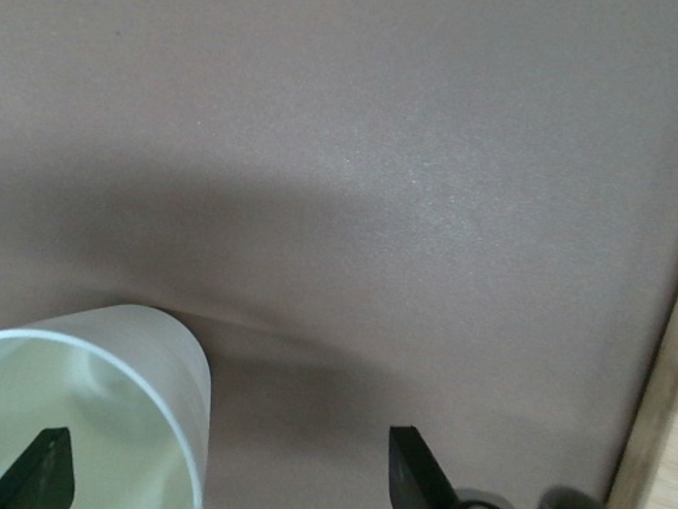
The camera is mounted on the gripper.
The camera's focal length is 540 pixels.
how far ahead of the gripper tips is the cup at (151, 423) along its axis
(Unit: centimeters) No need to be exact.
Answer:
3 cm
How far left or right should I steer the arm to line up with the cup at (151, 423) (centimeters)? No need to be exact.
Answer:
left 3 cm
